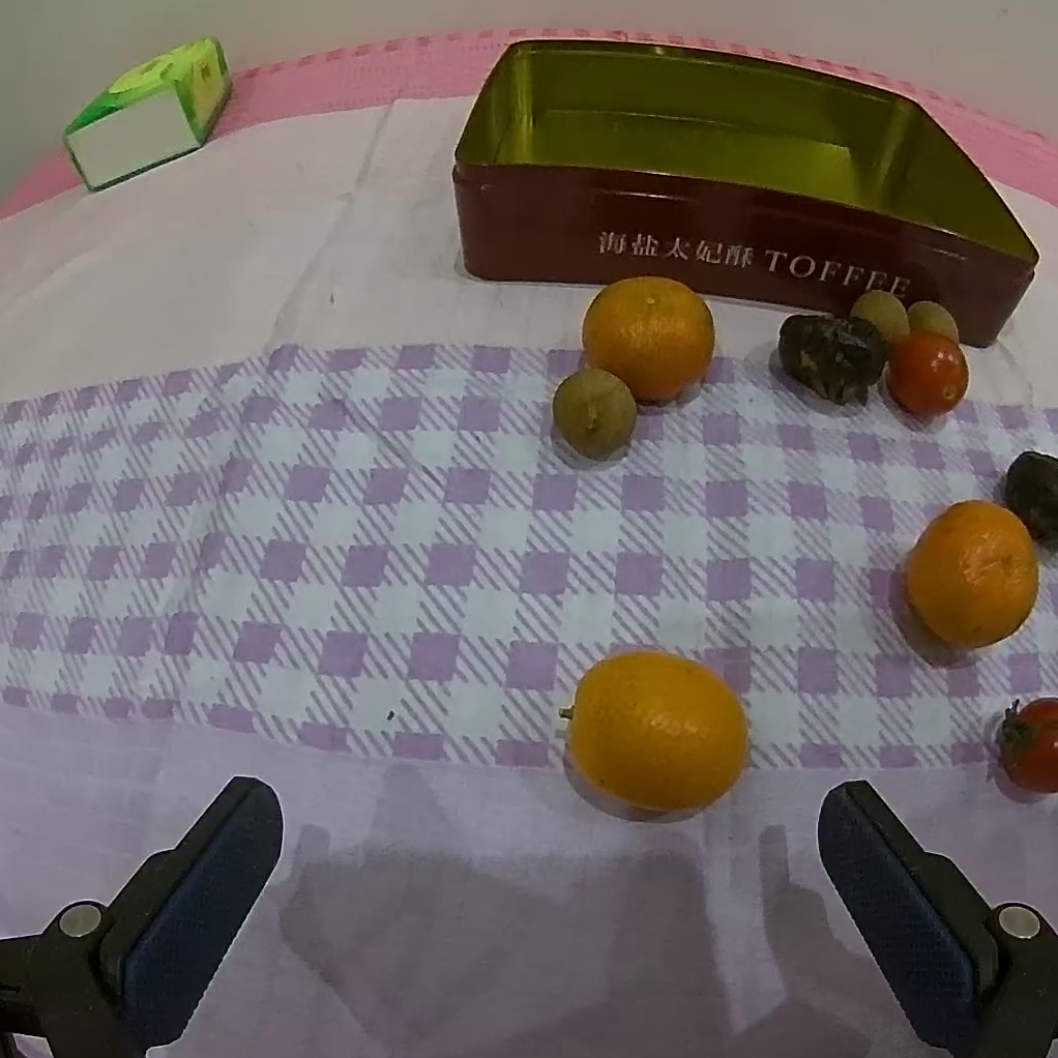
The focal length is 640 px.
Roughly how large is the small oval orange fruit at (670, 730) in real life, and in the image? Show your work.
True span ≈ 3.9 cm
Opposite edges: (568, 730), (746, 730)
Span in the image = 746 - 568 = 178 px
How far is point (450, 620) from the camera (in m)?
0.17
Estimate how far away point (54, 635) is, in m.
0.17
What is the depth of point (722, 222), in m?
0.18
